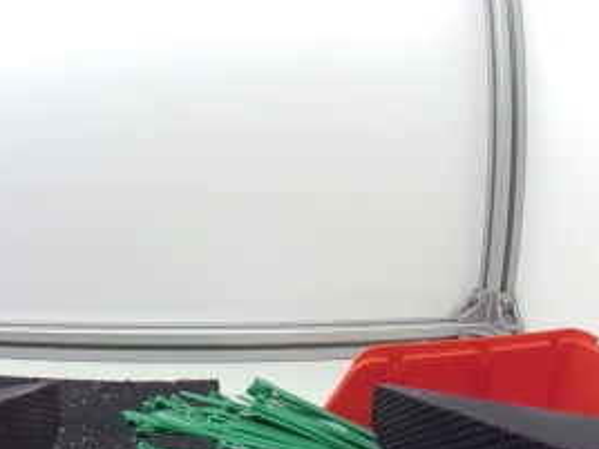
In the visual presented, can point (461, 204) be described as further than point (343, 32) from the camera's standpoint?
Yes

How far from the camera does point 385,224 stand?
2.114ft

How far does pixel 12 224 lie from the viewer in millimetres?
565

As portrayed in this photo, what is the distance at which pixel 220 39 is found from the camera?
0.576 metres

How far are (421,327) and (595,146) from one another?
0.313m

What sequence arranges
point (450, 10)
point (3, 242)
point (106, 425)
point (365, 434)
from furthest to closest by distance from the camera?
1. point (450, 10)
2. point (3, 242)
3. point (106, 425)
4. point (365, 434)

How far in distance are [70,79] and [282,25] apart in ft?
0.867

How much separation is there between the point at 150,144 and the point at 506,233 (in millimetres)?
463

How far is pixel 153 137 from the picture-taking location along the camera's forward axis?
1.907ft

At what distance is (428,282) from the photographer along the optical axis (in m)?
0.667

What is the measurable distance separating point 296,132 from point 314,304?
217 millimetres

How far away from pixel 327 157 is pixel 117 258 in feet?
0.939

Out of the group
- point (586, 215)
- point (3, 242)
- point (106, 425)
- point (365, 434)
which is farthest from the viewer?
point (3, 242)

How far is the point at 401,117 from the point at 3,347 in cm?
58.1

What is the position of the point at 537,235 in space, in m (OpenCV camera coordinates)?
(0.303, 0.009, 0.594)

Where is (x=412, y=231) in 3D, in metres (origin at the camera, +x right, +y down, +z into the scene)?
(0.147, 0.007, 0.652)

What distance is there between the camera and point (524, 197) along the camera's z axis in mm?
624

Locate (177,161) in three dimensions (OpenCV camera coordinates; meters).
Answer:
(-0.143, -0.076, 0.590)

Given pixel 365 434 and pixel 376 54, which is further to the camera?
pixel 376 54

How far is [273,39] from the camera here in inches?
23.08

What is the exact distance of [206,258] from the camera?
2.015 feet

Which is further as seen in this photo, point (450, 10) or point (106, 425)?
point (450, 10)

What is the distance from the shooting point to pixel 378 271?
0.653 meters
